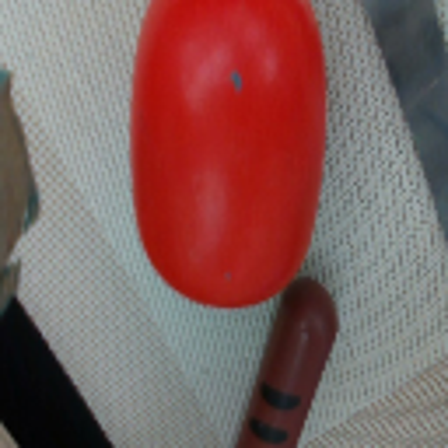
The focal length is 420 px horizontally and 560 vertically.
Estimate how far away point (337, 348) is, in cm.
14.3
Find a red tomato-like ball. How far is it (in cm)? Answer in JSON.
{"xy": [229, 134], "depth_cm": 8.9}
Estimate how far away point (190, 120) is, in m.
0.090
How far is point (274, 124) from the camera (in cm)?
9.0
